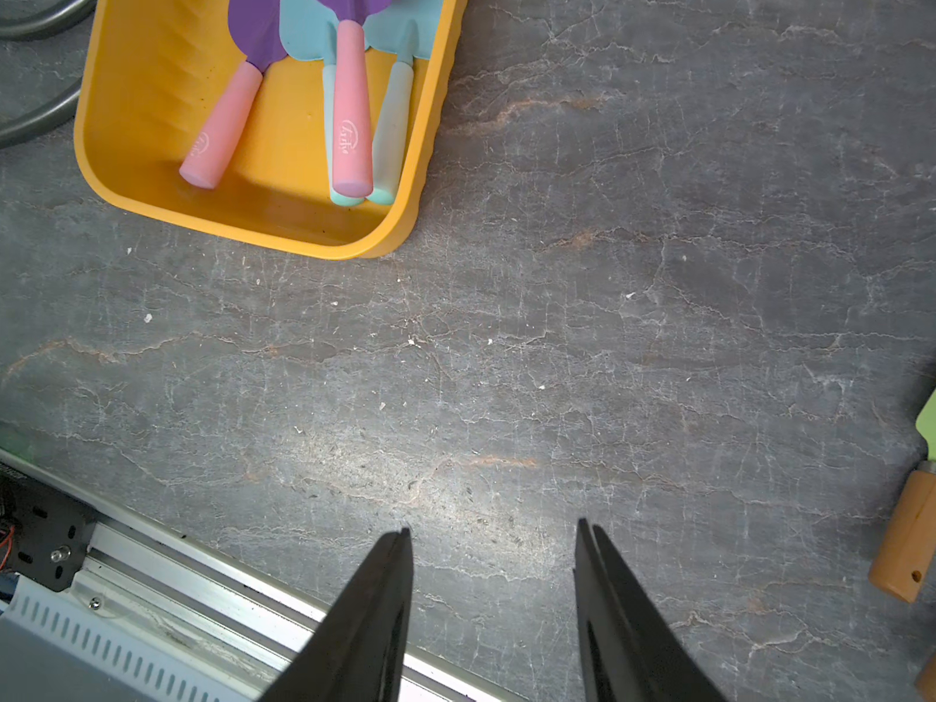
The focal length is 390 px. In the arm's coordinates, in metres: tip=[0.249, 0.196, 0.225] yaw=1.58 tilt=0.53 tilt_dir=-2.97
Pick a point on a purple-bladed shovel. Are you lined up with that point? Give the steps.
Purple-bladed shovel: at (258, 52)
Spot straight below the gripper: (514, 429)
Offset right in the picture ≈ -0.212 m
Offset up in the picture ≈ 0.286 m
Picture right, in the arm's axes = (cos(yaw), sin(yaw)) = (cos(1.58), sin(1.58)) = (-0.009, 1.000)
Picture up, in the arm's axes = (-sin(yaw), cos(yaw)) = (-1.000, -0.009)
Move = offset right · picture right + offset up · picture up = -0.212 · (-0.009, 1.000) + 0.286 · (-1.000, -0.009) = (-0.284, -0.215) m
New position = tip + move = (0.249, 0.196) + (-0.284, -0.215) = (-0.035, -0.019) m
Length of the move = √((-0.284)² + (-0.215)²) = 0.356 m
Lined up (within 0.02 m)? 0.356 ≥ 0.02, so no
